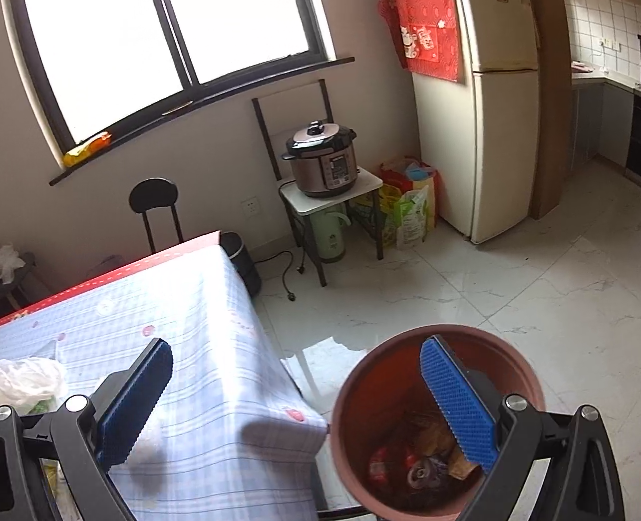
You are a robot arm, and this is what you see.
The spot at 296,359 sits 119 cm from the camera.
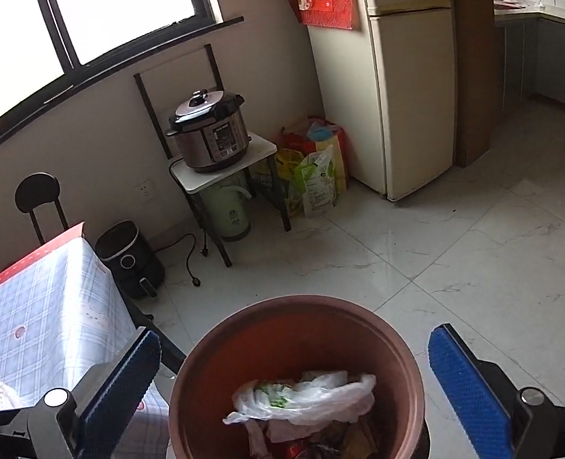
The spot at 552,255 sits 105 cm from the camera.
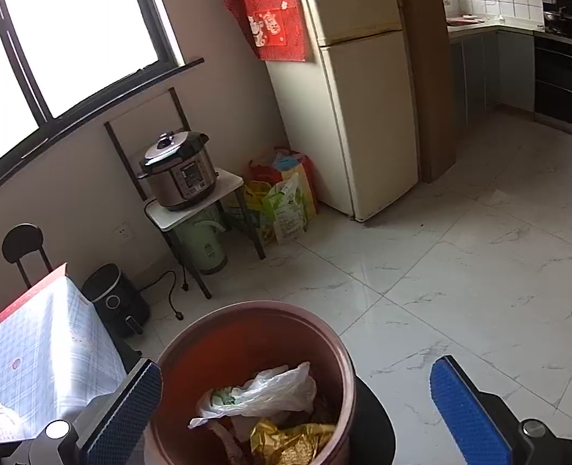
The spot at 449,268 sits 124 cm from the camera.
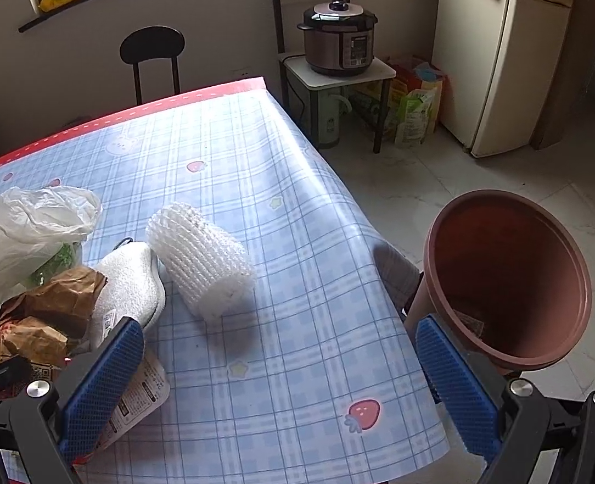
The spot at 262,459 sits 24 cm from the camera.
